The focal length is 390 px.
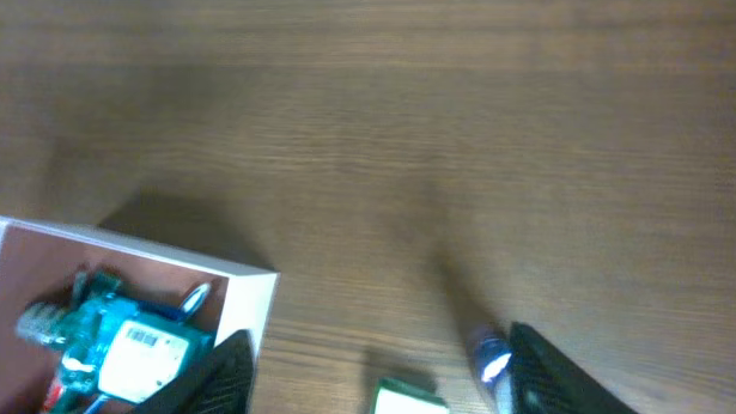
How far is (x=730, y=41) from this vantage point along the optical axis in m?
0.343

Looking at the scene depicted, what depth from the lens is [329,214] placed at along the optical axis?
13.85 inches

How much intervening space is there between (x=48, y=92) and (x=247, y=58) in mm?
215

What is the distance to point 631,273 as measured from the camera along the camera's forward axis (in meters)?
0.320

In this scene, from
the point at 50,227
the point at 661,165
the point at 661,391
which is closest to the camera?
the point at 50,227

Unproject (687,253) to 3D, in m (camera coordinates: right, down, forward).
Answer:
(0.264, 0.038, 0.318)

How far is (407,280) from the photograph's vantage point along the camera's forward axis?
0.337 meters

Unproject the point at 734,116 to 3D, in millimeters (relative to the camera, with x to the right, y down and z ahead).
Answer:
(314, -78, 332)

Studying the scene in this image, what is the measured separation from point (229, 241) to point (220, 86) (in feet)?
0.503

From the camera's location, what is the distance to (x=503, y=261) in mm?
331

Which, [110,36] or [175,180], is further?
[110,36]

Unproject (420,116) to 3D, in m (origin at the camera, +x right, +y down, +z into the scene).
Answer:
(0.048, -0.083, 0.358)

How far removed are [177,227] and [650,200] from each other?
421 millimetres

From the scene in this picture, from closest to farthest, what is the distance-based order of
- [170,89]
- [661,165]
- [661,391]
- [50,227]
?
[50,227], [661,391], [661,165], [170,89]

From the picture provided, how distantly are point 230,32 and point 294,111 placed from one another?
11.2 cm

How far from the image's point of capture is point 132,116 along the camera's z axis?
0.385 metres

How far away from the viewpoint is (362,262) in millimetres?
343

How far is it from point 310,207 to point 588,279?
246 millimetres

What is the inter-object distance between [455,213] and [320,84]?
177mm

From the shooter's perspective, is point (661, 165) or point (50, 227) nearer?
point (50, 227)

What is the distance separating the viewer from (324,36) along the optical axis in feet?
1.245

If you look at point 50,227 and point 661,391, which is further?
point 661,391

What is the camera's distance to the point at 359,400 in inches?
12.84
